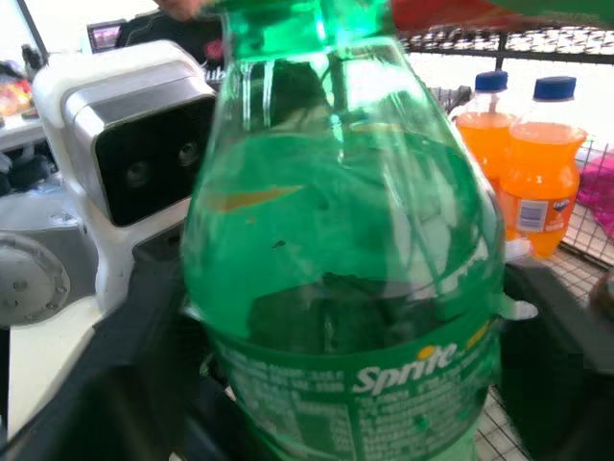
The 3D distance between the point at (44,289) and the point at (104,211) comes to 10.5 cm.
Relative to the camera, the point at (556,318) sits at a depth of 6.3 cm.
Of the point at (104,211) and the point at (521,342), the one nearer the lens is the point at (521,342).
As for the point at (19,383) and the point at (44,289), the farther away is the point at (19,383).
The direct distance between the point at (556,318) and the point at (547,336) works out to 0.3 cm.
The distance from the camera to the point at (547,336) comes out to 6.3 cm.
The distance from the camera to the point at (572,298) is 6.7 cm.
